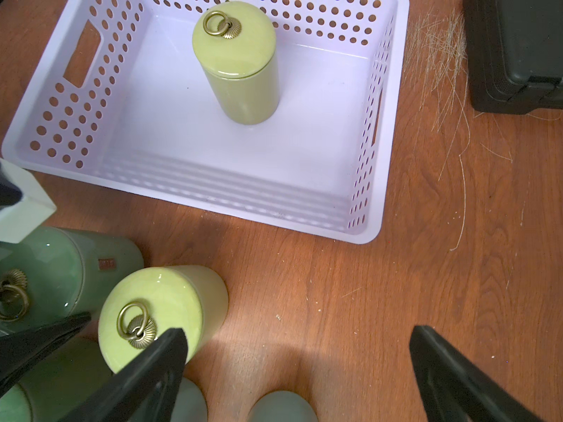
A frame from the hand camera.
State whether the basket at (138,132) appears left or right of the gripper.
I'd say left.
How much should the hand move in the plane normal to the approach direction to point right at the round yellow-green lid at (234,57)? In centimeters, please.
Shift 6.3 cm left and 10.6 cm up.
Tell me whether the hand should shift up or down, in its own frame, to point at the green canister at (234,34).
It's up.
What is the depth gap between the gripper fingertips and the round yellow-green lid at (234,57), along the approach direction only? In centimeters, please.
19.0 cm.
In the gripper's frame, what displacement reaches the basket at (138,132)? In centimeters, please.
It's 20.2 cm left, 3.5 cm up and 23.6 cm forward.
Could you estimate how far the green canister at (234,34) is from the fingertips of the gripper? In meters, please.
About 0.242 m straight-line.
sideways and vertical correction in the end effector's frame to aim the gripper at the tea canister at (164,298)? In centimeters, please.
You'd move 10.3 cm left and 4.8 cm down.
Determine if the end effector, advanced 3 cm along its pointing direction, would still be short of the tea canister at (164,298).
Yes.
